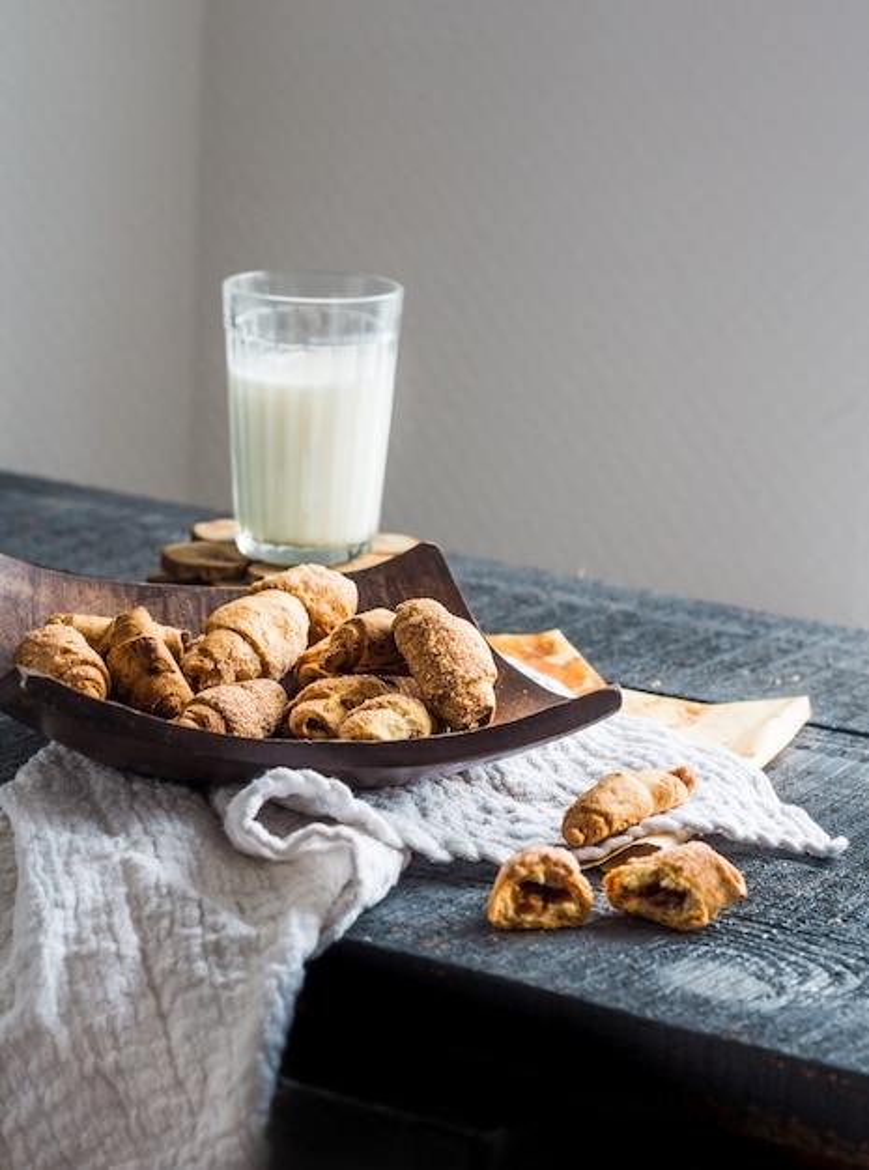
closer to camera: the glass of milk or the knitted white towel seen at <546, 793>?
The knitted white towel
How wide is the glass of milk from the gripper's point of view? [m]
0.069 m
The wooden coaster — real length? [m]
0.110 m
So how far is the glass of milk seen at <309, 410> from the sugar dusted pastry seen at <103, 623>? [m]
0.208 m
